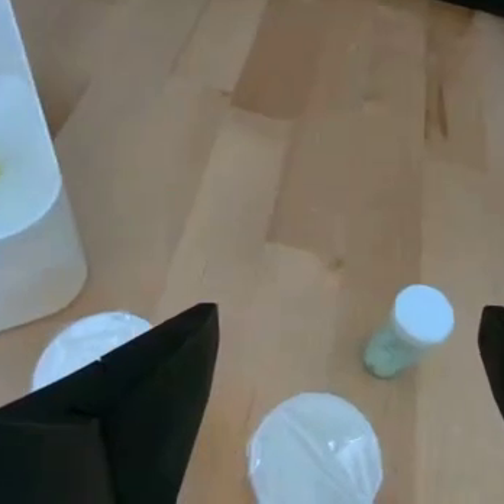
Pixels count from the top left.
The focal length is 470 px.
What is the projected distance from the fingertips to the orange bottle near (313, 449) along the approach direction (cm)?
2.9 centimeters
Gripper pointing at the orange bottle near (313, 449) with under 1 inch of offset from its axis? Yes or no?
No
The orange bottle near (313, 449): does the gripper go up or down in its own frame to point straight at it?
Down
